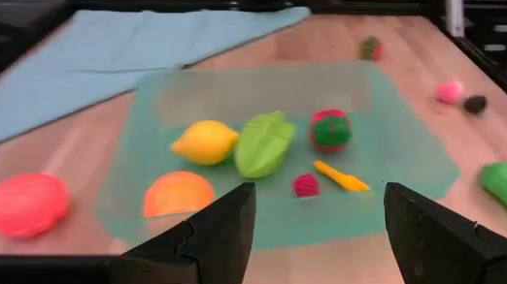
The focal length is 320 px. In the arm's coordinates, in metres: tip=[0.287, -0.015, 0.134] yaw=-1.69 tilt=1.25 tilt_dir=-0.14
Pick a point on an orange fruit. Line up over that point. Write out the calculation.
Orange fruit: at (181, 192)
Going straight down, the gripper lands: below the image
Offset right in the image ≈ -0.087 m
Offset up in the image ≈ 0.080 m
Image right, in the arm's axes = (cos(yaw), sin(yaw)) = (cos(-1.69), sin(-1.69)) = (-0.119, -0.993)
Image up, in the arm's axes = (-sin(yaw), cos(yaw)) = (0.993, -0.119)
Move = offset right · image right + offset up · image up = -0.087 · (-0.119, -0.993) + 0.080 · (0.993, -0.119) = (0.090, 0.077) m
Target = tip + move = (0.287, -0.015) + (0.090, 0.077) = (0.377, 0.062) m
Distance to move = √(0.090² + 0.077²) = 0.118 m
Lined up before moving (within 0.02 m)? 0.118 ≥ 0.02, so no
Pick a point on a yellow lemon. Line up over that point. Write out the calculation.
Yellow lemon: at (205, 143)
Going straight down, the gripper lands: below the image
Offset right in the image ≈ -0.087 m
Offset up in the image ≈ 0.153 m
Image right, in the arm's axes = (cos(yaw), sin(yaw)) = (cos(-1.69), sin(-1.69)) = (-0.119, -0.993)
Image up, in the arm's axes = (-sin(yaw), cos(yaw)) = (0.993, -0.119)
Move = offset right · image right + offset up · image up = -0.087 · (-0.119, -0.993) + 0.153 · (0.993, -0.119) = (0.162, 0.068) m
Target = tip + move = (0.287, -0.015) + (0.162, 0.068) = (0.449, 0.053) m
Distance to move = √(0.162² + 0.068²) = 0.176 m
Lined up before moving (within 0.02 m)? 0.176 ≥ 0.02, so no
